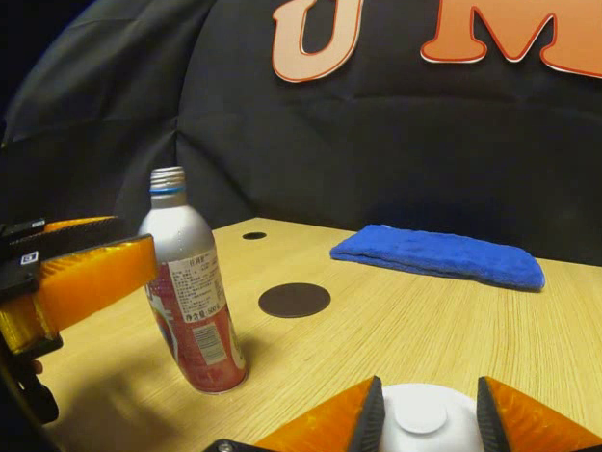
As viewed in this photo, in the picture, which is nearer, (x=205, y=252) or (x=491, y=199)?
(x=205, y=252)

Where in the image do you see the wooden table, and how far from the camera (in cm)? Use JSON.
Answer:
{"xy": [578, 357], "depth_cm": 19.1}

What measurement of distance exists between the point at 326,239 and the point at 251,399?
50.2 cm

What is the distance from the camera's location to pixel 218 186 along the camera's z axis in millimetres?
1038

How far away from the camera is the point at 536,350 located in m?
0.225

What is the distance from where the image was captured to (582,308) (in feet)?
0.898

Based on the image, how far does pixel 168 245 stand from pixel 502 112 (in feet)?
1.833

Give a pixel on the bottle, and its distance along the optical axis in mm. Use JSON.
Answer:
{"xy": [188, 291], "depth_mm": 211}

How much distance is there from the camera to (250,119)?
2.913 ft

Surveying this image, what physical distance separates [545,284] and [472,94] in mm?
419

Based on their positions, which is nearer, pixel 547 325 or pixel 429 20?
pixel 547 325

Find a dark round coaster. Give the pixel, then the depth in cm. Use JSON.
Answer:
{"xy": [295, 299], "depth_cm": 42.1}

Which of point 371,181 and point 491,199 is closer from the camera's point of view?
point 491,199

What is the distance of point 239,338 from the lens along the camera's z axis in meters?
0.336

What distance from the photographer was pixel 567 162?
0.377 m

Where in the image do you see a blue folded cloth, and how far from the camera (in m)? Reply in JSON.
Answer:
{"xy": [438, 255], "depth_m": 0.479}

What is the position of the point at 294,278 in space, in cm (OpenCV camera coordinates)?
(-1.3, 9.3, 49.6)

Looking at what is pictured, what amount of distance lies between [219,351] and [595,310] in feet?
1.525

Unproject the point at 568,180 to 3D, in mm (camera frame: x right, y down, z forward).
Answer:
(453, -106, 384)

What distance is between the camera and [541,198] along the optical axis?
43.2 cm

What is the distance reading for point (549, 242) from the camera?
44.3 centimetres

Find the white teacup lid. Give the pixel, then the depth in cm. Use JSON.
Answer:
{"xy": [424, 445], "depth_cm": 9.8}
